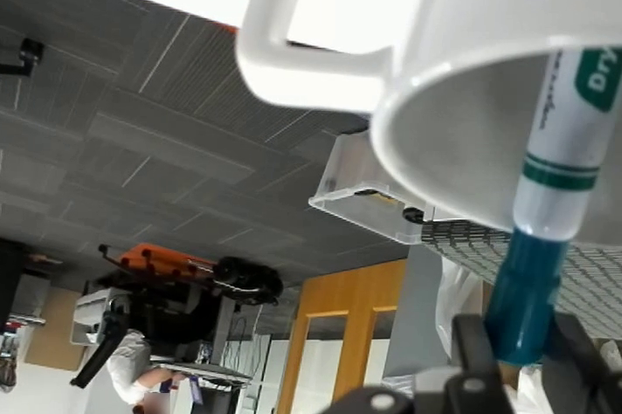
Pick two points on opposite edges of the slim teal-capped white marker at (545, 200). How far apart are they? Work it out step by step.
Real size ≈ 1.6 cm
Edge pixels: (516, 193), (585, 210)
Size in the image = √((585 − 516)² + (210 − 193)²) = 71 px
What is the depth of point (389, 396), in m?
0.120
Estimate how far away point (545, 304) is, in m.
0.153
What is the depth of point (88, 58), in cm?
191.8
